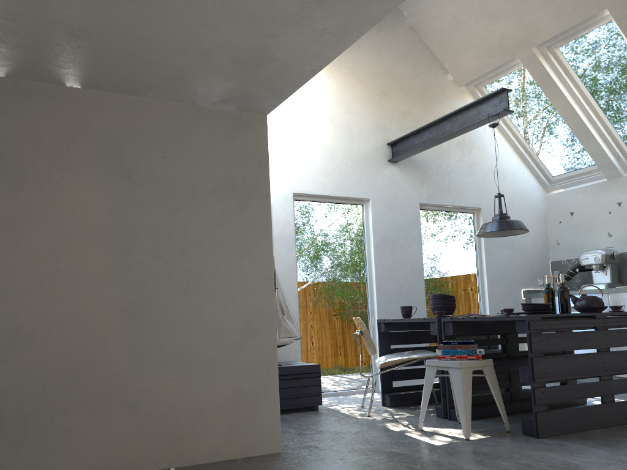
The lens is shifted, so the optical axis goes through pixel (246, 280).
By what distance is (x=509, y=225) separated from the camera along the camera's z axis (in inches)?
180

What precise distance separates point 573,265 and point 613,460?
15.0 feet

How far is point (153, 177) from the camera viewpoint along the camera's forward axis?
311 cm

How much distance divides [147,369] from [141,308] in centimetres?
35

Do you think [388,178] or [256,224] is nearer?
[256,224]

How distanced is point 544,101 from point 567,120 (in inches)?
14.7

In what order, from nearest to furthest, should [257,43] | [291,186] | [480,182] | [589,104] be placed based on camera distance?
[257,43] < [291,186] < [589,104] < [480,182]

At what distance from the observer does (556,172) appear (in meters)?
6.96

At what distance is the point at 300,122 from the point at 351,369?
2690 mm

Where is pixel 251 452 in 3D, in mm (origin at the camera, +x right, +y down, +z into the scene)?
(13, 1029, 3204)

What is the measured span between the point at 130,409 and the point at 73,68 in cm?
182

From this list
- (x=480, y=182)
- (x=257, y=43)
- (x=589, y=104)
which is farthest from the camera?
(x=480, y=182)

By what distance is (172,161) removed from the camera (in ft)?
10.4

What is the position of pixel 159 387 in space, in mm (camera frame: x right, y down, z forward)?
(-501, 599, 3014)

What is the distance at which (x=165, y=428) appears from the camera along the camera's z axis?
3.01m

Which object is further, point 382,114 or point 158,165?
point 382,114

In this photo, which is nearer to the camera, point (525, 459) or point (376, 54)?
point (525, 459)

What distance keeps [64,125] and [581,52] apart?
18.1ft

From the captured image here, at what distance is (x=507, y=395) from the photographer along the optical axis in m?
4.41

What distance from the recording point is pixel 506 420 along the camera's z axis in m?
3.65

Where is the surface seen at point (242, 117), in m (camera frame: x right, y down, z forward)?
(-0.02, -1.03, 3.37)

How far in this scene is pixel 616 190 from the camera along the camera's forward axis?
6287 mm

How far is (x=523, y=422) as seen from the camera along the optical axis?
3.54 m
